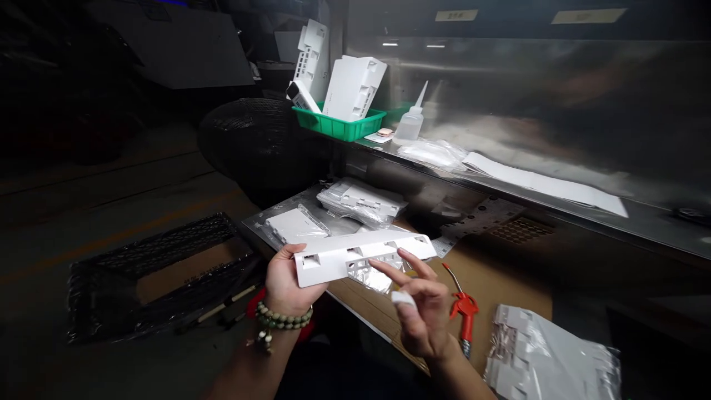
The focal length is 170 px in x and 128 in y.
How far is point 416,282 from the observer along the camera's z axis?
0.605 ft

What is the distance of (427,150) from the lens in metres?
0.460

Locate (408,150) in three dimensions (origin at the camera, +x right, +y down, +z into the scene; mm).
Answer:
(147, -182, 464)

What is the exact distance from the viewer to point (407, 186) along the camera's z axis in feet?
2.611

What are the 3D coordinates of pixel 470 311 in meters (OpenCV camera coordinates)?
(0.338, 0.419, 0.497)

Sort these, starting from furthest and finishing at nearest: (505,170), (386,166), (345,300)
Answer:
(386,166), (345,300), (505,170)

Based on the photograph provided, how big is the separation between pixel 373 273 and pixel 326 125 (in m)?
0.645

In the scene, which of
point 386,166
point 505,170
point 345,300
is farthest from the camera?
point 386,166

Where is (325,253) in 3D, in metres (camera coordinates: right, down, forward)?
(-0.039, 0.097, 0.246)

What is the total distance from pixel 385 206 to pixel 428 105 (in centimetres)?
42.9

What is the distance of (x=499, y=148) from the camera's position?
44.3 centimetres

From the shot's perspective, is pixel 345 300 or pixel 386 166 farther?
pixel 386 166

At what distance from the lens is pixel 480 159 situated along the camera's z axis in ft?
1.467

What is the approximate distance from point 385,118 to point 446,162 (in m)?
0.307

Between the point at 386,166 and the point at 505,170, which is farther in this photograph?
the point at 386,166

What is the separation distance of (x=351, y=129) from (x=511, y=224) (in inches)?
24.71

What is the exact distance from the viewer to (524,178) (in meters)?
0.395

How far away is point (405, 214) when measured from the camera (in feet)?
2.548

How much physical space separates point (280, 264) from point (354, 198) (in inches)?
18.64

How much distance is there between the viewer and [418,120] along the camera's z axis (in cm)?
45.9

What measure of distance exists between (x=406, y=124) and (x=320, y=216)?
0.567m

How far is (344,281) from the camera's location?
1.820ft
